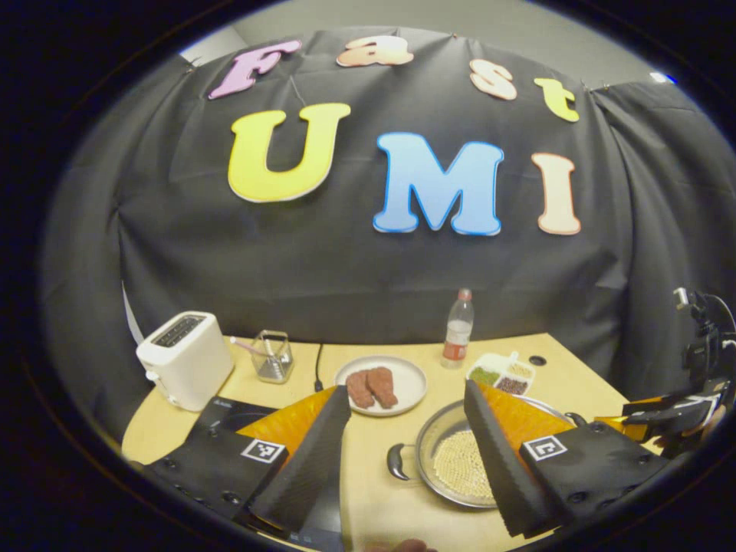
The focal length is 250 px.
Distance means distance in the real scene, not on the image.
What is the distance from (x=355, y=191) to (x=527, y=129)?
616mm

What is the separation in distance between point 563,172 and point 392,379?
2.904 feet

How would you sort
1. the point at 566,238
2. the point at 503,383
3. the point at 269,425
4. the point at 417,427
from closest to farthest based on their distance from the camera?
the point at 269,425 < the point at 417,427 < the point at 503,383 < the point at 566,238

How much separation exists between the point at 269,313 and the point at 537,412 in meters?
0.707

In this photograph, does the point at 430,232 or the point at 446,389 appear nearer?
the point at 446,389

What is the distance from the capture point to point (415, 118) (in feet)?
1.779

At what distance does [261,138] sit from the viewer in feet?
1.762

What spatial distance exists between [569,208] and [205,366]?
1142 millimetres

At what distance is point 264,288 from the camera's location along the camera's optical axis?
655 mm

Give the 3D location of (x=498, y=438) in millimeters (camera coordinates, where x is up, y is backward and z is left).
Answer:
(-76, -68, -50)

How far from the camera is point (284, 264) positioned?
0.637 metres

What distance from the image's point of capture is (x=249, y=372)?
55.8 centimetres

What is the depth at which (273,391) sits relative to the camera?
0.498 metres

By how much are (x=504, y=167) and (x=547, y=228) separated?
255 mm

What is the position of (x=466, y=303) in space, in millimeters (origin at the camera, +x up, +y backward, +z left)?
(-74, -531, -227)

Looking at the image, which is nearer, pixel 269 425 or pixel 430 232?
pixel 269 425

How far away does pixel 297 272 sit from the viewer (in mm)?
644

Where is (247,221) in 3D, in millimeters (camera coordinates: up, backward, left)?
(167, -597, 333)

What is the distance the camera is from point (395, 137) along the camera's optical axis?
0.552 meters

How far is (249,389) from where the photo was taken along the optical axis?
492 mm

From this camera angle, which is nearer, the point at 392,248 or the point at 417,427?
the point at 417,427

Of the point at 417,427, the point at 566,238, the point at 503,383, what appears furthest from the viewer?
the point at 566,238

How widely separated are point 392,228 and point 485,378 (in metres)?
0.486
